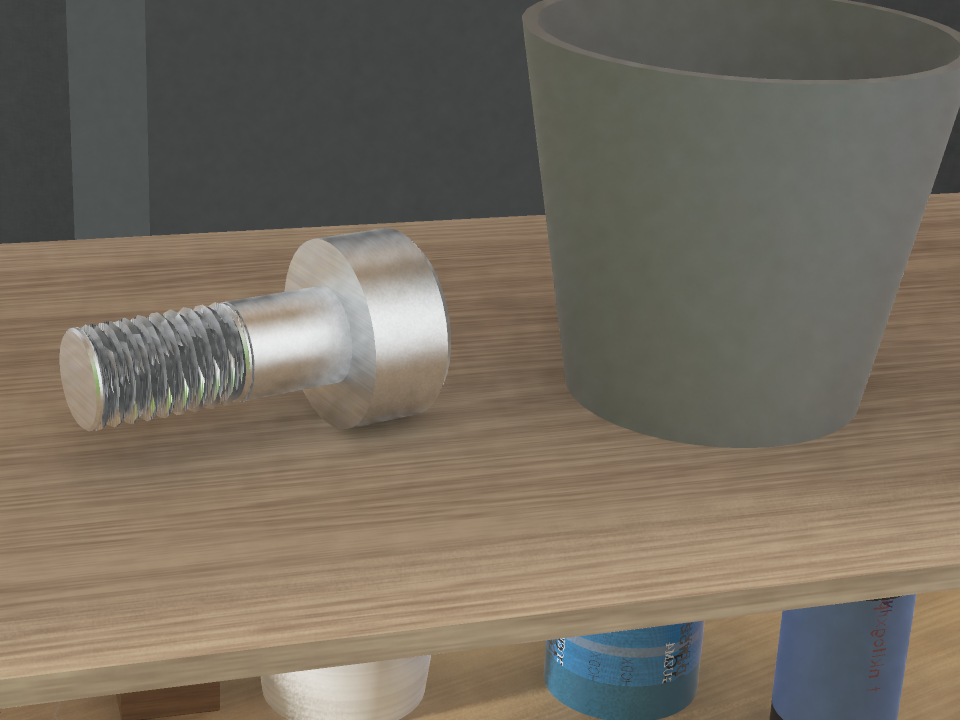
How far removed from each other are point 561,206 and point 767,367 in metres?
0.05

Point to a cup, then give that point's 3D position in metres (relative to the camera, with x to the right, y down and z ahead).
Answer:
(732, 202), at (0.046, -0.029, 0.342)

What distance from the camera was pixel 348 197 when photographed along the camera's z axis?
147.8 cm

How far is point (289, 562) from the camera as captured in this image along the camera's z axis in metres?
0.32

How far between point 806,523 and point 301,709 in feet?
1.14

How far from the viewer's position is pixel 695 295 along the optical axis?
35.4 centimetres

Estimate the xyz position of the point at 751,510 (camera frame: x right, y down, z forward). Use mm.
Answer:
(50, 28, 345)

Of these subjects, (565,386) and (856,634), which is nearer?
(565,386)

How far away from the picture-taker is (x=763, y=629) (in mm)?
733

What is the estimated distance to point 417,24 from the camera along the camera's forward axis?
1461 millimetres

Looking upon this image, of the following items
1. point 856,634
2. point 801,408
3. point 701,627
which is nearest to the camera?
point 801,408

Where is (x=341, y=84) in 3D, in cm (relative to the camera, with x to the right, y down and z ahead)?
(-10.7, -21.3, 143.9)

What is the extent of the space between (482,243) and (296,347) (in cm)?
13.8

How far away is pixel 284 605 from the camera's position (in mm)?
305

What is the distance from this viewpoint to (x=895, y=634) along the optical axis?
24.57 inches

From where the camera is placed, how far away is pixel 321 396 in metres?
0.37

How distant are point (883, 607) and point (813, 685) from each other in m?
0.04

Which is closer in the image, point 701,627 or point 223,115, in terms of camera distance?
point 701,627
